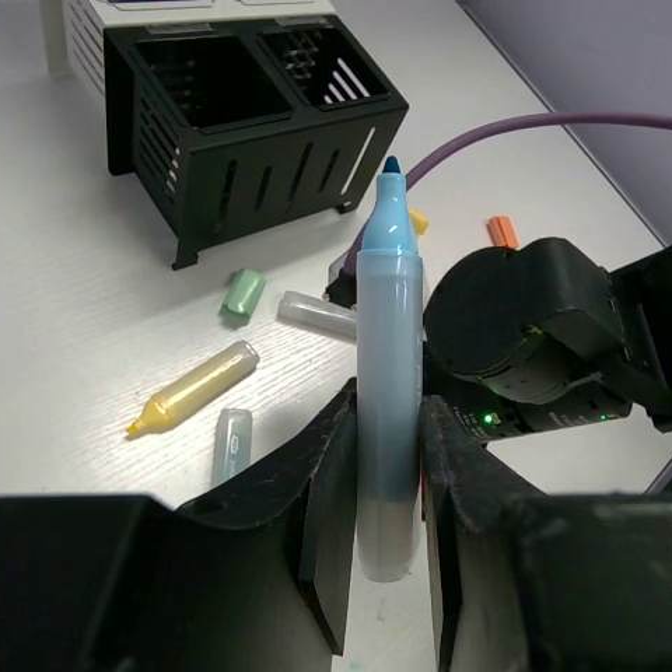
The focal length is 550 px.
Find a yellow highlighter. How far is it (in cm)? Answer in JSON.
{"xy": [179, 399], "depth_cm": 37.0}
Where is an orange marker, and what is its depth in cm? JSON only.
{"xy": [500, 227], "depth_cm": 59.2}
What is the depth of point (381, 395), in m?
0.125
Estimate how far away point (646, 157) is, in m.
0.770
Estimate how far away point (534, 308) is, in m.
0.205
